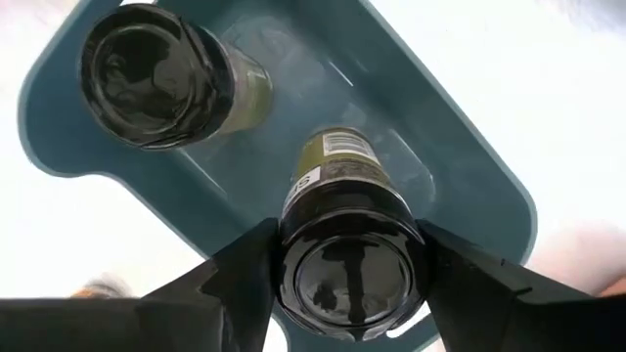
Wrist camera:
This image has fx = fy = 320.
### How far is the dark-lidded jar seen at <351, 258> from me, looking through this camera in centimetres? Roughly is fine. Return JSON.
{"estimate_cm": 8}

